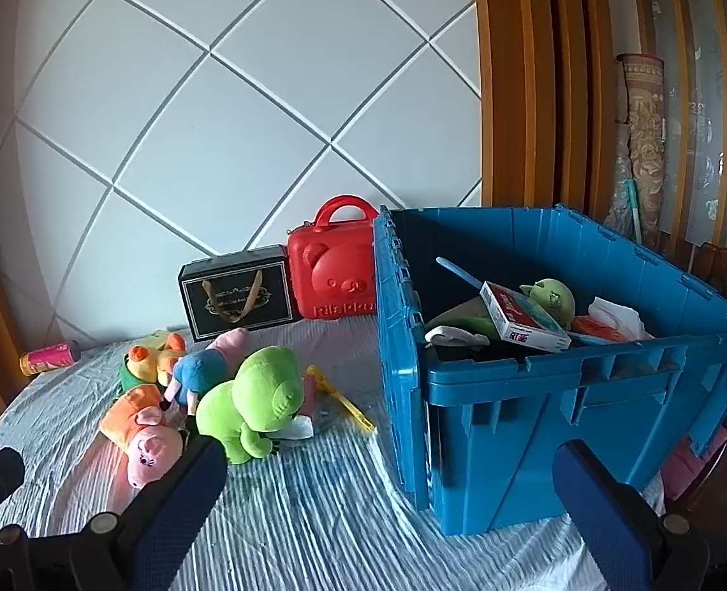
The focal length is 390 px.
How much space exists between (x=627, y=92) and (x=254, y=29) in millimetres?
1215

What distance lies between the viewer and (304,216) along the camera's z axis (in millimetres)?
1025

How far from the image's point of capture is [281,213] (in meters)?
1.006

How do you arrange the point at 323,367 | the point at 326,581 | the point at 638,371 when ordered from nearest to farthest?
the point at 638,371 < the point at 326,581 < the point at 323,367

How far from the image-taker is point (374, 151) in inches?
39.80

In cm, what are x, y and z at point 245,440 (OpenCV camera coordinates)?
(-17.6, 21.1, 53.4)

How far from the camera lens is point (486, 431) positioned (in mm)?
305

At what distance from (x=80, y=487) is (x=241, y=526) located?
32.9 cm

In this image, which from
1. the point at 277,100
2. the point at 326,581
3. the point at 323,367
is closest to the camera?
the point at 326,581

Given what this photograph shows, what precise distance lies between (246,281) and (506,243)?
1.960 ft

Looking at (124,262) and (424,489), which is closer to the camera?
(424,489)

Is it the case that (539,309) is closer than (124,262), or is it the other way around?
(539,309)

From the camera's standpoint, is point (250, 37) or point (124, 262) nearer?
point (250, 37)

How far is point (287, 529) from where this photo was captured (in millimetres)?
444

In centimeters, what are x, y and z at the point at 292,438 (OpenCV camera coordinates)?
(-11.8, 23.0, 60.3)

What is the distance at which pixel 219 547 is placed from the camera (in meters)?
0.413

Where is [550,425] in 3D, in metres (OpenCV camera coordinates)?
(0.167, 0.115, 0.310)

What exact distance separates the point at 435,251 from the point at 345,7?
0.702 metres

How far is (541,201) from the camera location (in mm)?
1036

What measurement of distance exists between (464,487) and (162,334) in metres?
0.902

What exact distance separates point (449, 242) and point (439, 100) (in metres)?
0.492

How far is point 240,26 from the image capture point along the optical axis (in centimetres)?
78.5

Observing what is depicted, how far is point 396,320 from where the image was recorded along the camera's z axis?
35.1cm
